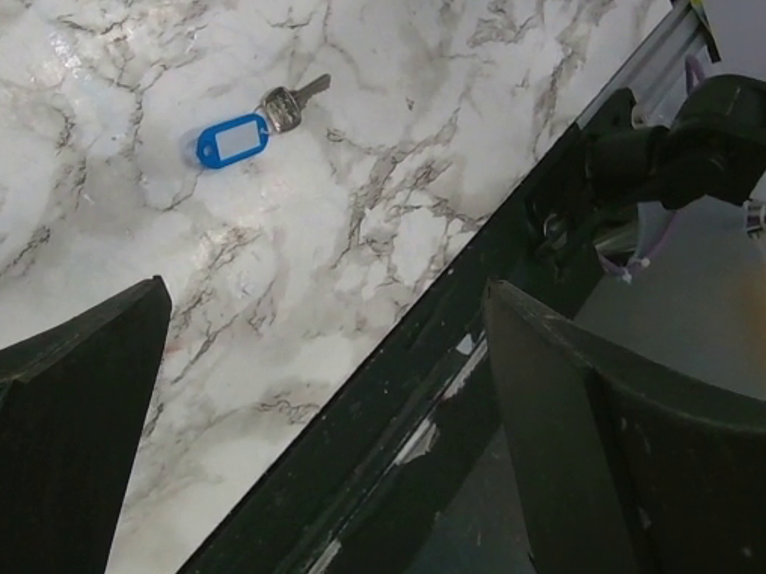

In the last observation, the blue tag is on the left.
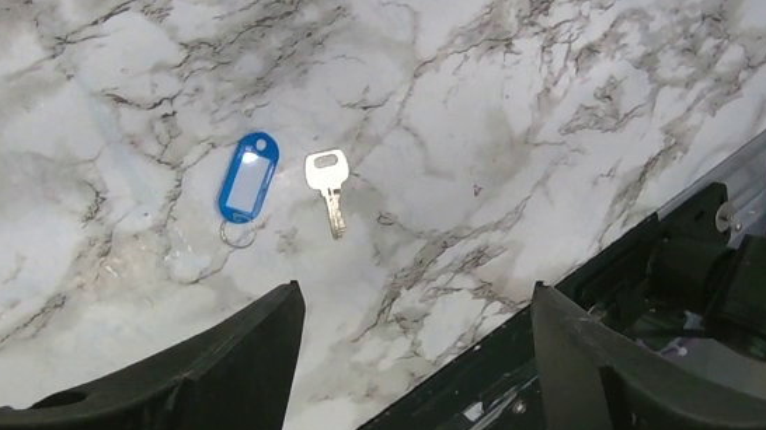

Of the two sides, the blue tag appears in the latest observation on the left.
